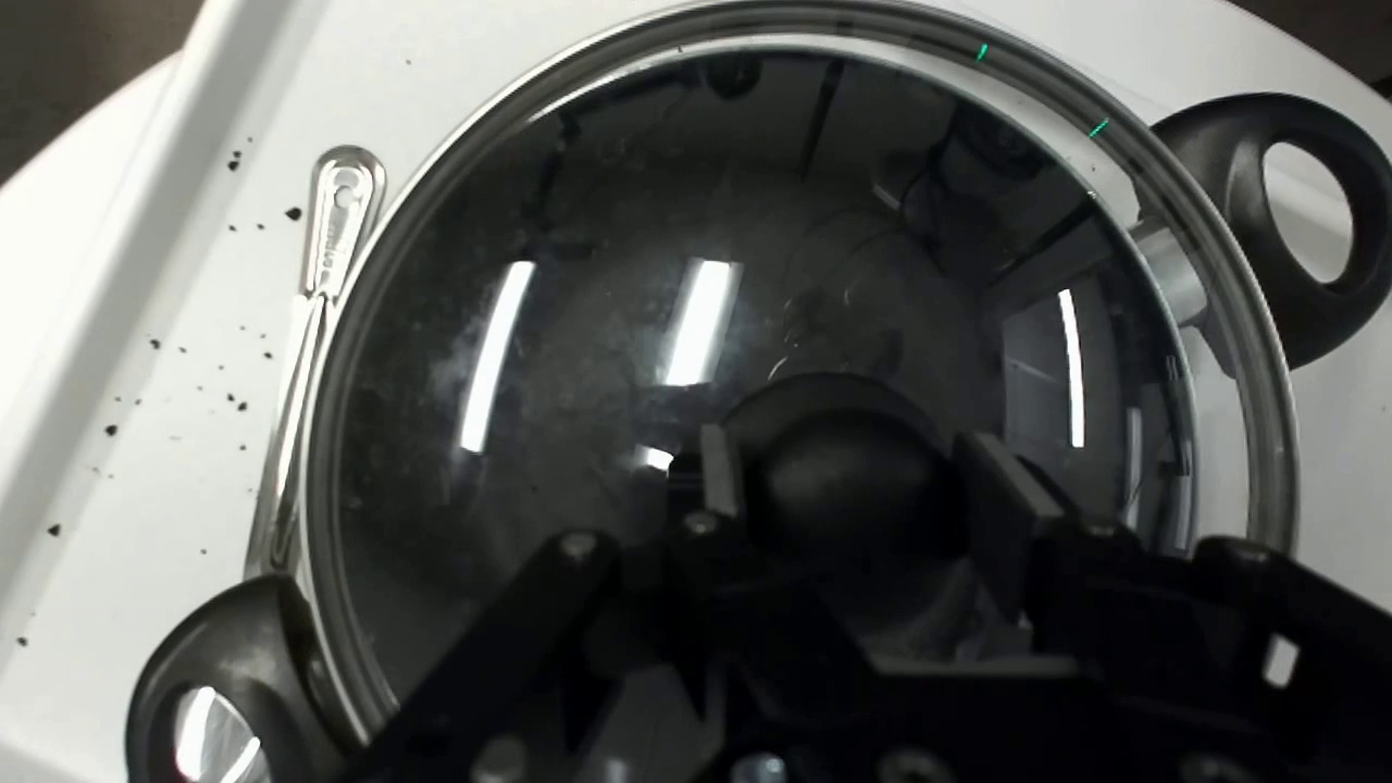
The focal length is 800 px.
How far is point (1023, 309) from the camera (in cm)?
21.8
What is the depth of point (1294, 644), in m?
0.10
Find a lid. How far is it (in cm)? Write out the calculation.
Pixel: (795, 204)
Edges: (309, 414), (1224, 229)
Apparent size = √((1224 - 309)² + (414 - 229)²) = 934 px
Physical size ≈ 24.3 cm
Distance = focal length · physical size / apparent size = 800 · 24.3 / 934 = 20.8 cm
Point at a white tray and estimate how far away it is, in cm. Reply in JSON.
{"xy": [311, 74], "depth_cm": 33.0}
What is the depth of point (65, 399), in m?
0.33
